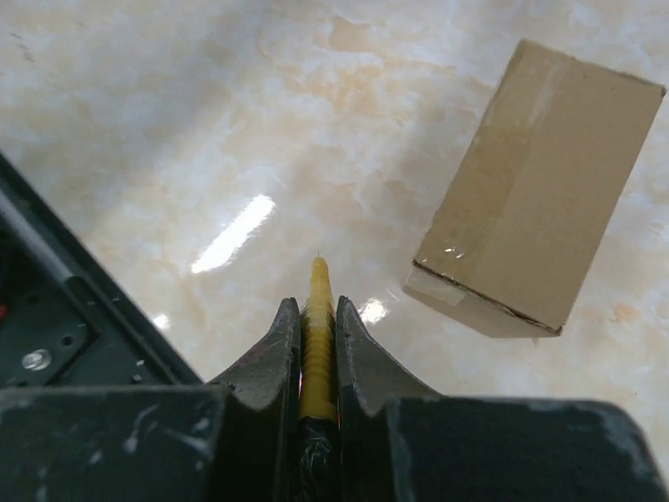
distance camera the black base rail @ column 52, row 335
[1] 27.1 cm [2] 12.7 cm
1
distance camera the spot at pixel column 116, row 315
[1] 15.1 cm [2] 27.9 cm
2
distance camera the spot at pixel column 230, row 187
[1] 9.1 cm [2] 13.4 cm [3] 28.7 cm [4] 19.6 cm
3
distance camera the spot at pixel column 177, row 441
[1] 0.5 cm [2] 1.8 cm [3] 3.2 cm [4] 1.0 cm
3
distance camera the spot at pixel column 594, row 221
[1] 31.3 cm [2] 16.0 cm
2
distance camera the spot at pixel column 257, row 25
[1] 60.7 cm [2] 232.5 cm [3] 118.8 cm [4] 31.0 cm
4
